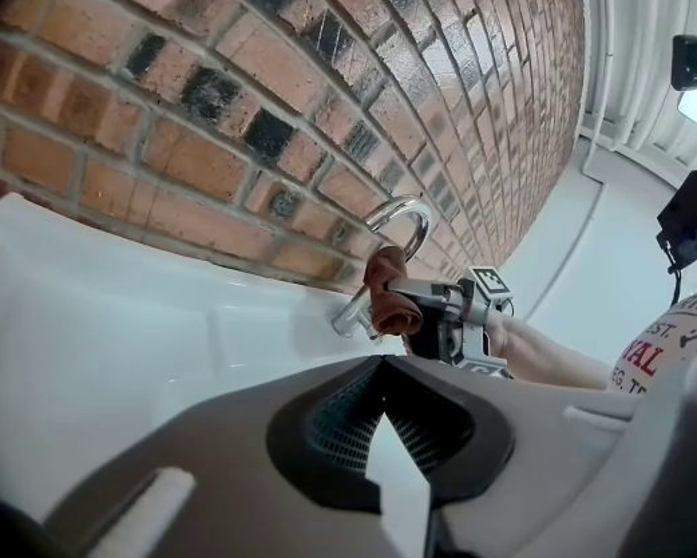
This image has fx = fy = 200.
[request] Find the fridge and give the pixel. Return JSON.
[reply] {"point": null}
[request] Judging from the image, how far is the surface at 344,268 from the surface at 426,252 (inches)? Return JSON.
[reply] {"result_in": 9.7}
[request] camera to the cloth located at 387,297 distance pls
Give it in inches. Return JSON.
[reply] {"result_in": 10.3}
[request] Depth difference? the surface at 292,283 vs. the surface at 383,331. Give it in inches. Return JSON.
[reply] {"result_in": 3.2}
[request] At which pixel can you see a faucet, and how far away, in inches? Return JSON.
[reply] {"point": [422, 220], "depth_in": 10.5}
